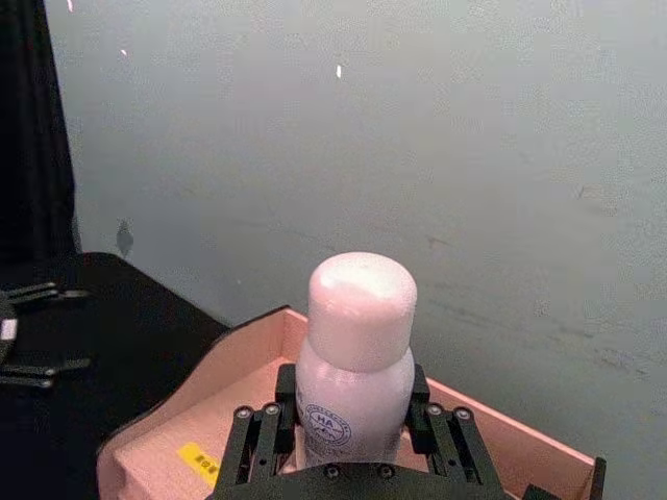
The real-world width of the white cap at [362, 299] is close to 0.031 m.
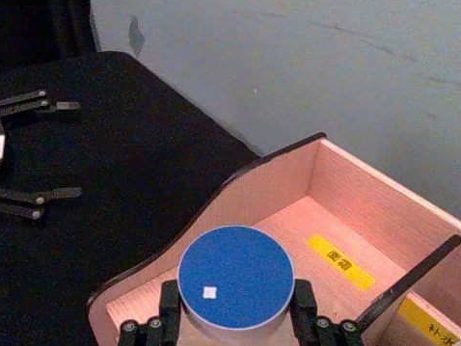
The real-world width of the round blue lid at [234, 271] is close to 0.045 m.
